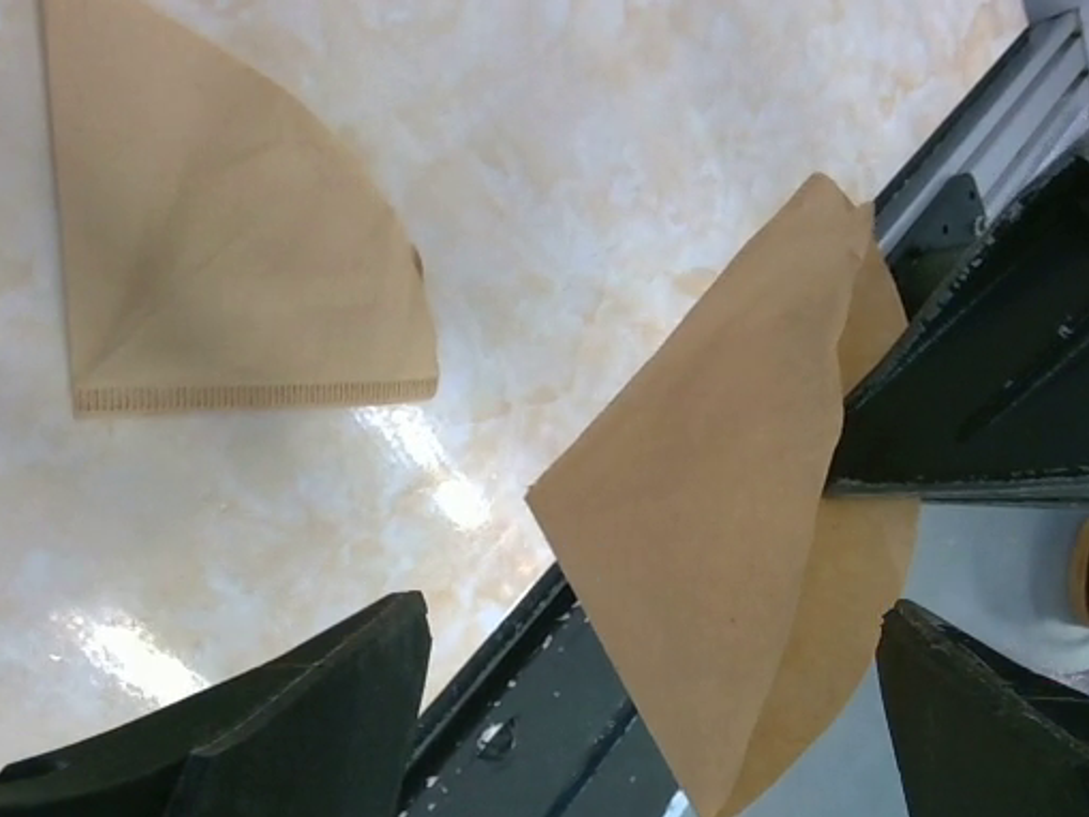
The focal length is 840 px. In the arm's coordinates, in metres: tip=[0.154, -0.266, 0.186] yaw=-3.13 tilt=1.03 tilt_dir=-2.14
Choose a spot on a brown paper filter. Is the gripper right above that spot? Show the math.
Brown paper filter: at (242, 272)
Going straight down, the gripper lands at: (306, 547)
Offset right in the picture ≈ -0.020 m
Offset up in the picture ≈ 0.087 m
Picture right, in the arm's axes = (cos(yaw), sin(yaw)) = (cos(-3.13), sin(-3.13)) = (-1.000, -0.012)
Picture up, in the arm's axes = (-sin(yaw), cos(yaw)) = (0.012, -1.000)
Move = offset right × picture right + offset up × picture up = -0.020 × (-1.000, -0.012) + 0.087 × (0.012, -1.000) = (0.021, -0.087) m
New position = tip + move = (0.154, -0.266) + (0.021, -0.087) = (0.175, -0.353) m
Length of the move = √(0.021² + (-0.087)²) = 0.089 m
Lined up (within 0.02 m)? 0.089 ≥ 0.02, so no
